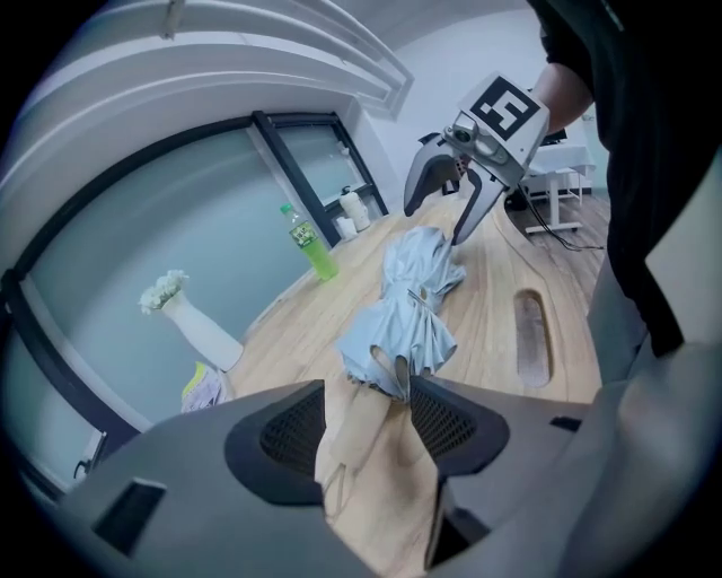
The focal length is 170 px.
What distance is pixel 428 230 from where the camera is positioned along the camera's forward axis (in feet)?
0.720

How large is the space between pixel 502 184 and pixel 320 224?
1.171 metres

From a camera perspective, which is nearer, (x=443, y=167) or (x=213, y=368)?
(x=443, y=167)

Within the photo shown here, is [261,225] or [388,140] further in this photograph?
[388,140]

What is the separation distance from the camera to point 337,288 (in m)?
0.426

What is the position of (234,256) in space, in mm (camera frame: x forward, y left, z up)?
(779, 696, 186)

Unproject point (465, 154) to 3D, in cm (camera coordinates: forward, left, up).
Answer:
(15.0, -12.1, 16.2)

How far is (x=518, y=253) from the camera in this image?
0.678 feet

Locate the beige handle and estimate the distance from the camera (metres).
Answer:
(359, 423), 0.147 metres

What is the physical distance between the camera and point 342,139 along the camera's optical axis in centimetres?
135.6

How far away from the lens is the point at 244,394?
0.266 meters

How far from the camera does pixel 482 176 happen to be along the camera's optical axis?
0.149 m

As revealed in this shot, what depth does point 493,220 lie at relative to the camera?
31.1 centimetres

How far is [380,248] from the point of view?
1.651ft

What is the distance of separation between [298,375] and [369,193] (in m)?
1.827

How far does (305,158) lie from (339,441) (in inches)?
63.26

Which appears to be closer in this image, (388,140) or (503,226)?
(503,226)

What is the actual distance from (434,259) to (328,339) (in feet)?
0.689
